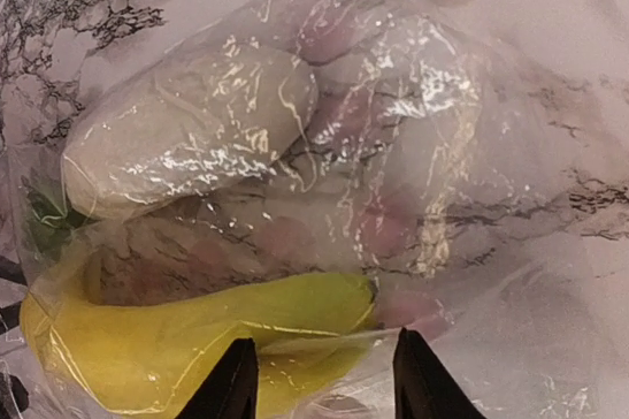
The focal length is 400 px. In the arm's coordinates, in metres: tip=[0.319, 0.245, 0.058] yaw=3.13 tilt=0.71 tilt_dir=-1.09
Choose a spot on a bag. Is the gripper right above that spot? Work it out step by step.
Bag: pixel (417, 111)
Going straight down, the gripper lands at: (351, 329)
Error right in the picture ≈ 0.018 m
Error up in the picture ≈ 0.073 m
Picture right, in the arm's axes = (cos(yaw), sin(yaw)) = (cos(3.13), sin(3.13)) = (-1.000, 0.012)
Picture up, in the arm's axes = (-sin(yaw), cos(yaw)) = (-0.012, -1.000)
Move = error right · picture right + error up · picture up = 0.018 · (-1.000, 0.012) + 0.073 · (-0.012, -1.000) = (-0.019, -0.073) m
Goal = tip + move = (0.319, 0.245) + (-0.019, -0.073) = (0.300, 0.172) m
Length of the move = √((-0.019)² + (-0.073)²) = 0.075 m
Lined up (within 0.02 m)? 0.075 ≥ 0.02, so no
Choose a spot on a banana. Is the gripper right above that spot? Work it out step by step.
Banana: pixel (211, 329)
Going straight down, the gripper lands at: (351, 329)
Error right in the picture ≈ -0.029 m
Error up in the picture ≈ 0.005 m
Picture right, in the arm's axes = (cos(yaw), sin(yaw)) = (cos(3.13), sin(3.13)) = (-1.000, 0.012)
Picture up, in the arm's axes = (-sin(yaw), cos(yaw)) = (-0.012, -1.000)
Move = error right · picture right + error up · picture up = -0.029 · (-1.000, 0.012) + 0.005 · (-0.012, -1.000) = (0.029, -0.005) m
Goal = tip + move = (0.319, 0.245) + (0.029, -0.005) = (0.348, 0.240) m
Length of the move = √(0.029² + (-0.005)²) = 0.029 m
Lined up (within 0.02 m)? 0.029 ≥ 0.02, so no
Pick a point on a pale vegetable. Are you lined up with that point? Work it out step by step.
Pale vegetable: pixel (188, 145)
Going straight down, the gripper lands at: (351, 329)
Error right in the picture ≈ -0.055 m
Error up in the picture ≈ 0.059 m
Picture right, in the arm's axes = (cos(yaw), sin(yaw)) = (cos(3.13), sin(3.13)) = (-1.000, 0.012)
Picture up, in the arm's axes = (-sin(yaw), cos(yaw)) = (-0.012, -1.000)
Move = error right · picture right + error up · picture up = -0.055 · (-1.000, 0.012) + 0.059 · (-0.012, -1.000) = (0.054, -0.060) m
Goal = tip + move = (0.319, 0.245) + (0.054, -0.060) = (0.373, 0.185) m
Length of the move = √(0.054² + (-0.060)²) = 0.081 m
Lined up (within 0.02 m)? 0.081 ≥ 0.02, so no
